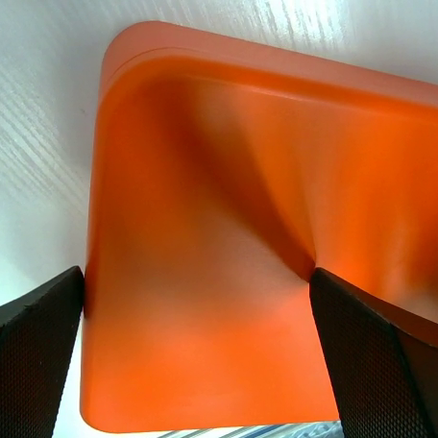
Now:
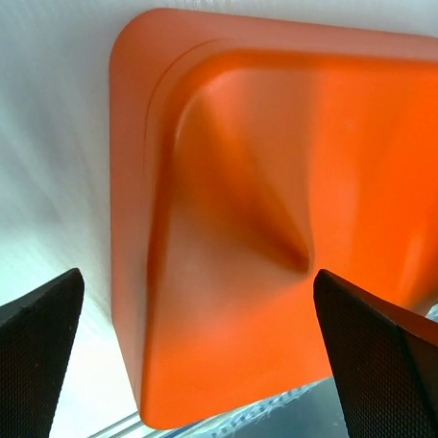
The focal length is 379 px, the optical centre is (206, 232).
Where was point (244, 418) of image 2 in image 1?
[307, 434]
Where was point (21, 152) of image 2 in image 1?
[75, 232]
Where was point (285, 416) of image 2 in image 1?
hidden
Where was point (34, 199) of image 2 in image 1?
hidden
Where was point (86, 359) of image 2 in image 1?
hidden
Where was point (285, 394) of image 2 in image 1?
hidden
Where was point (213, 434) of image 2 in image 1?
out of view
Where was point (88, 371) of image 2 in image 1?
hidden
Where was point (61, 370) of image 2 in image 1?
on the gripper
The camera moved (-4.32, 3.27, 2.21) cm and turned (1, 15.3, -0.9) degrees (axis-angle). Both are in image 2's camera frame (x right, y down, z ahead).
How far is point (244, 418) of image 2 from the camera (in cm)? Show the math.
Match in image 1: (307, 434)
Lens distortion: small
With the camera's turn undone = (307, 434) rotated by (-1, -15.3, 0.9) degrees = (201, 437)
Shift in x = 201 − 244 = -43 px
Pixels from centre = 201 − 206 = -5 px
Depth = (focal length × move right − pixels from centre × move ahead) / shift = (379 × (-4.32) − (-5) × 2.21) / (-43) = (-1637.28 − (-11.05)) / (-43) = -1626.23 / (-43) = 37.8 cm
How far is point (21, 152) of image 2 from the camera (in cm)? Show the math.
Match in image 1: (75, 232)
Lens distortion: small
With the camera's turn undone = (75, 232) rotated by (-1, -15.3, 0.9) degrees = (-53, 236)
Shift in y = 236 − 152 = 84 px
Pixels from centre = 236 − 232 = 4 px
Depth = (focal length × move down − pixels from centre × move ahead) / shift = (379 × 3.27 − 4 × 2.21) / 84 = (1239.33 − 8.84) / 84 = 1230.49 / 84 = 14.6 cm
